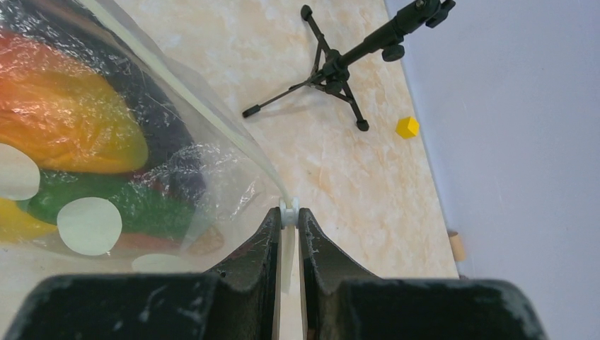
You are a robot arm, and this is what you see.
depth from camera for the spot at pixel (433, 259)
[millimetres] A rough figure will do. Return JSON. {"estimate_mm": 530}
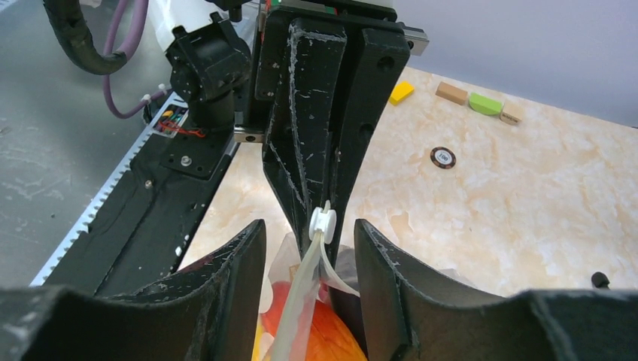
depth from camera for the spot at pixel (411, 168)
[millimetres] A rough figure will do. Return JSON. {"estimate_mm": 480}
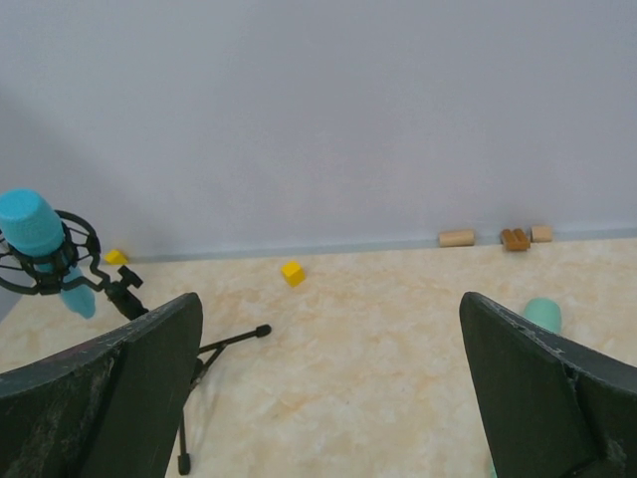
depth from camera for the spot at pixel (439, 282)
[millimetres] A rough figure will do. Return JSON. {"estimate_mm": 587}
